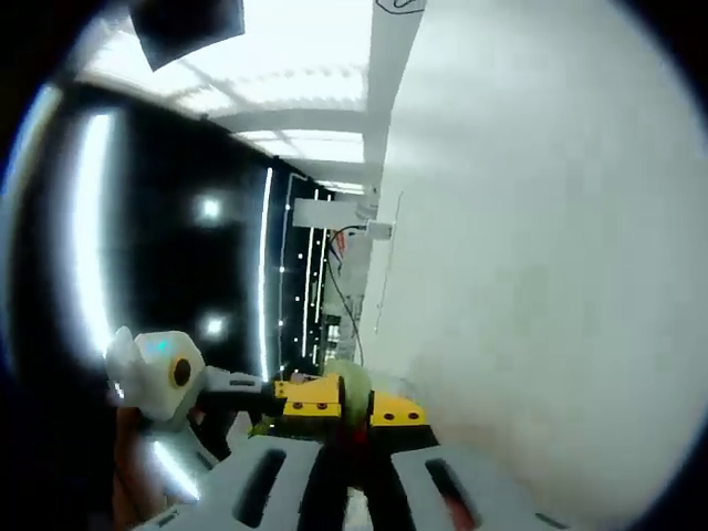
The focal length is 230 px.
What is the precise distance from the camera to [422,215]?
24.1 cm

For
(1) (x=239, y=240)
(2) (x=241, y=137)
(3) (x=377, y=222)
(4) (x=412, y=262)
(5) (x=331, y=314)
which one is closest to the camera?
(4) (x=412, y=262)

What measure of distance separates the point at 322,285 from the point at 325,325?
1.042m

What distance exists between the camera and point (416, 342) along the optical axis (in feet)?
0.678

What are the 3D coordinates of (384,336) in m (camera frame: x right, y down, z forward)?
(0.031, 0.111, 0.394)

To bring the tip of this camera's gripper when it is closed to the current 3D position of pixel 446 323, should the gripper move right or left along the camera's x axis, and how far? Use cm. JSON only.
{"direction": "right", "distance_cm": 4.1}

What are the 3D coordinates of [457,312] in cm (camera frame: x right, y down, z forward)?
(5.5, 2.4, 13.2)

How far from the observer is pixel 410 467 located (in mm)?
47

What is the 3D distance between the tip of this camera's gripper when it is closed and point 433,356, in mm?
50

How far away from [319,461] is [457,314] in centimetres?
11.0

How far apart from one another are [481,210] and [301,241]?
6.219 m

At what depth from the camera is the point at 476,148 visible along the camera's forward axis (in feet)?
0.378

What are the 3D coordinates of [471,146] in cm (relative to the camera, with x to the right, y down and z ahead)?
(6.6, -8.0, 12.1)

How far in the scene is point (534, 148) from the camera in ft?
0.209

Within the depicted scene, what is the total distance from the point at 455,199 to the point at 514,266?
0.280ft

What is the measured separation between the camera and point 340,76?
1.210 meters

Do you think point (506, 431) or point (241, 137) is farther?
point (241, 137)

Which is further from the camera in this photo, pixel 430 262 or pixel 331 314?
pixel 331 314

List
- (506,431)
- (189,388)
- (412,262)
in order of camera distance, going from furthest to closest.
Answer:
(412,262)
(189,388)
(506,431)

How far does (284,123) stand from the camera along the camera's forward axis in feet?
7.147

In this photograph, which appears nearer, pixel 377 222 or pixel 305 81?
pixel 377 222

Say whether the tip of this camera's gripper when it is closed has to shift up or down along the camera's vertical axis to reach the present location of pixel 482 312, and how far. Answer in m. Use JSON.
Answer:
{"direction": "up", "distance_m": 0.036}

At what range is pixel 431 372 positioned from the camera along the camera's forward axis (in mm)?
156

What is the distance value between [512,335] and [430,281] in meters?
0.115

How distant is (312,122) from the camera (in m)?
2.130

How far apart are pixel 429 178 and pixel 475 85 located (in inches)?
4.62

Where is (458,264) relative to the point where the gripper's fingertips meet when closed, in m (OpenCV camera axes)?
(0.046, -0.060, 0.010)
